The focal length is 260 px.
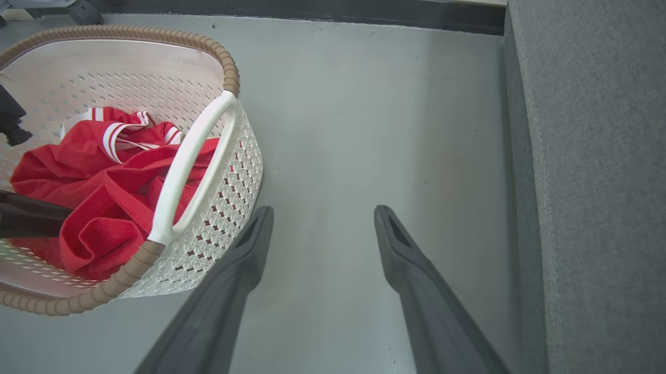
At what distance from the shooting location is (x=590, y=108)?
136mm

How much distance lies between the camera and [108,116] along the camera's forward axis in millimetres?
313

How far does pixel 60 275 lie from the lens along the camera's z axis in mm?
188

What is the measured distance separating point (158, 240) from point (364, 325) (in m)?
0.20

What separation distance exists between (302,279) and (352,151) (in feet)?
0.56

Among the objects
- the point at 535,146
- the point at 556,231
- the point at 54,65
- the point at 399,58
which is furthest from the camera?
the point at 399,58

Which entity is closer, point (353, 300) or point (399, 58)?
point (353, 300)

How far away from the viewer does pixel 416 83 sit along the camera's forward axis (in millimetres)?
357

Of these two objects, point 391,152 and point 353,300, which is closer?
point 353,300

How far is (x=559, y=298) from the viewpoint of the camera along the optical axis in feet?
0.44

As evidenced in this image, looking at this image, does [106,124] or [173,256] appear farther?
[106,124]

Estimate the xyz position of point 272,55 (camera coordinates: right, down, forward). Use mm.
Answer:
(-98, -249, 407)

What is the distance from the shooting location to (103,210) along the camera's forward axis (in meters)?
0.19

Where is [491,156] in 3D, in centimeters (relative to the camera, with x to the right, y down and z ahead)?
(19.3, -6.3, 30.2)

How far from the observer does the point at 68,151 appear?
267 mm

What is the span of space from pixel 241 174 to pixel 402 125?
21.8cm

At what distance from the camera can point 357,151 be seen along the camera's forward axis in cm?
32.5

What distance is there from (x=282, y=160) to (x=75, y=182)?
242 millimetres

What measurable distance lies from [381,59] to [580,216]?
346mm

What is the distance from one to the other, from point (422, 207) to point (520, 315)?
140 mm

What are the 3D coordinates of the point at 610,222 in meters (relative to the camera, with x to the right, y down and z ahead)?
(0.132, 0.007, 0.113)

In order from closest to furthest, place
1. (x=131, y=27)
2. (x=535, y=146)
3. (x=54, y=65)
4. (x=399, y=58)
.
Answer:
(x=535, y=146)
(x=131, y=27)
(x=54, y=65)
(x=399, y=58)

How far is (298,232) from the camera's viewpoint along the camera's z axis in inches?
11.53
